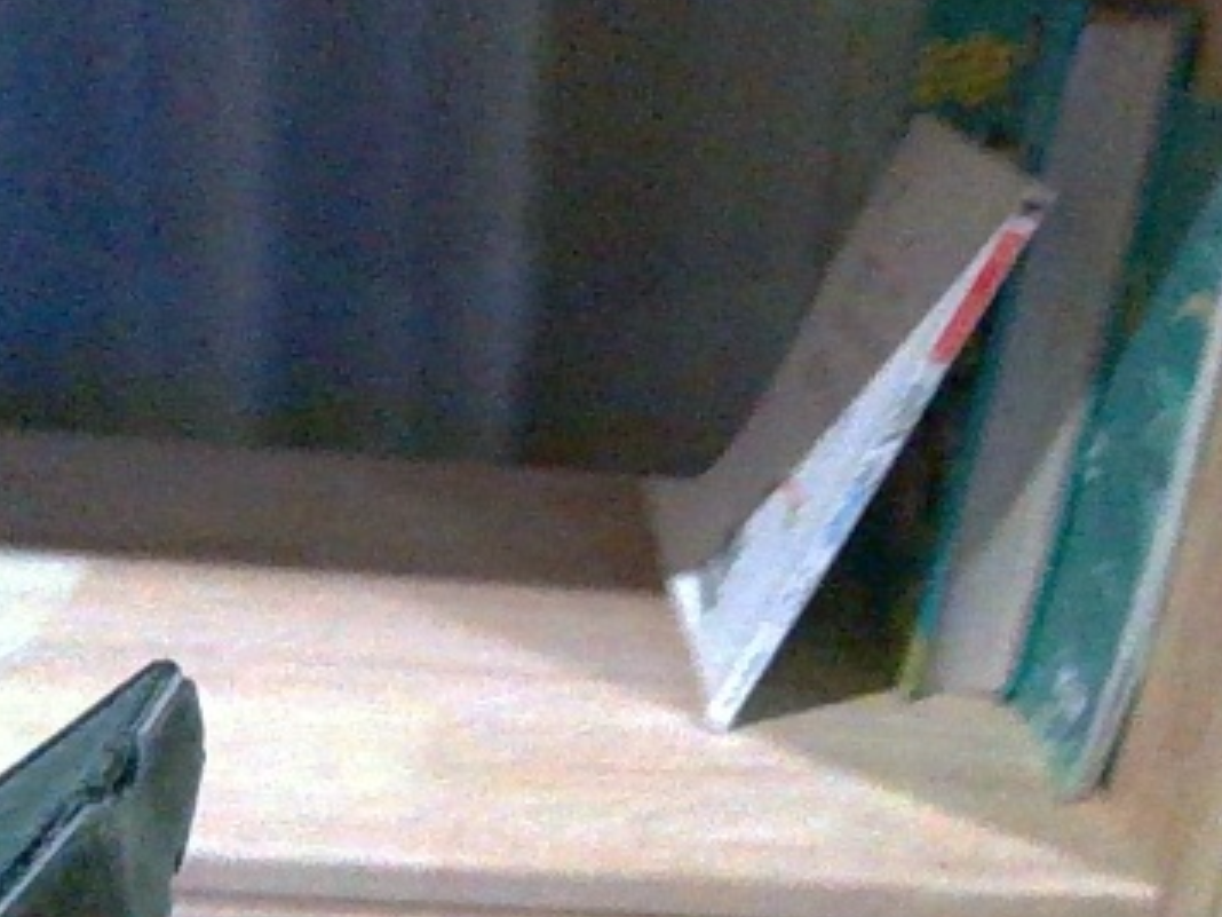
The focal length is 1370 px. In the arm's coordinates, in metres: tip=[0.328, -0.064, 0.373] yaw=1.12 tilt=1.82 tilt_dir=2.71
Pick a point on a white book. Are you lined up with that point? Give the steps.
White book: at (1045, 352)
Spot straight below the gripper: below the picture
Offset right in the picture ~ 0.140 m
Offset up in the picture ~ 0.352 m
Picture right, in the arm's axes = (cos(yaw), sin(yaw)) = (cos(1.12), sin(1.12)) = (0.436, 0.900)
Picture up, in the arm's axes = (-sin(yaw), cos(yaw)) = (-0.900, 0.436)
Move = offset right * picture right + offset up * picture up = 0.140 * (0.436, 0.900) + 0.352 * (-0.900, 0.436) = (-0.256, 0.279) m
New position = tip + move = (0.328, -0.064) + (-0.256, 0.279) = (0.072, 0.215) m
Distance to move = sqrt((-0.256)**2 + 0.279**2) = 0.379 m
Lined up (within 0.02 m)? 0.379 >= 0.02, so no
